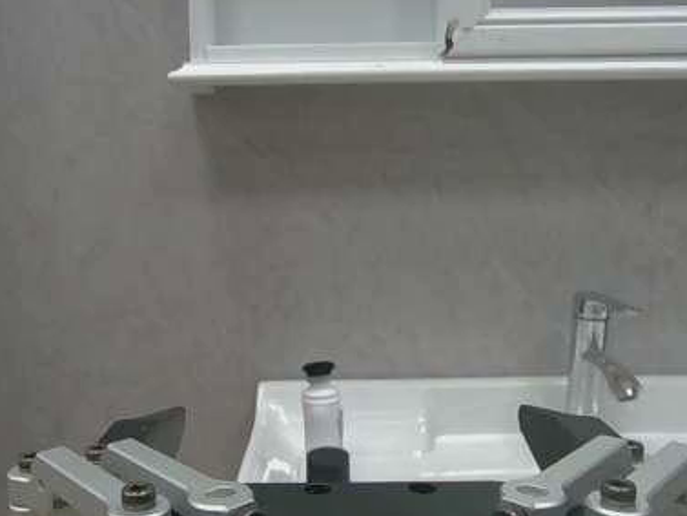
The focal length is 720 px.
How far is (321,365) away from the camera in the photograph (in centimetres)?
70.6

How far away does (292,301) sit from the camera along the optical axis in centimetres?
89.7

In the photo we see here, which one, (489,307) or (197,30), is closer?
(197,30)

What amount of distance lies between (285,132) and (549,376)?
45.0 cm

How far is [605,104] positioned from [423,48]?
0.847ft

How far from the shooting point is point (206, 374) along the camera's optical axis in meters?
0.908

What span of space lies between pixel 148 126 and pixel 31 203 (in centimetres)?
17.4

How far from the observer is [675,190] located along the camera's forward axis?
2.909ft

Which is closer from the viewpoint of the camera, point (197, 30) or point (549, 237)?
point (197, 30)

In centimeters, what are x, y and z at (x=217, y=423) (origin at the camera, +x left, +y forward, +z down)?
(16.2, 91.8, 21.4)

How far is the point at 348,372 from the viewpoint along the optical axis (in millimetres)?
910

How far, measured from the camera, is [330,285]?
89.5 cm

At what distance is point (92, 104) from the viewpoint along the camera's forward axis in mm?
856

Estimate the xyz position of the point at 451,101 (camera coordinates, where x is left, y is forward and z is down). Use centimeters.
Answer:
(-12.8, 86.6, -18.8)

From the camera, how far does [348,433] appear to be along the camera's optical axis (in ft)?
2.805

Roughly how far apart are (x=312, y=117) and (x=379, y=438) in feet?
1.282
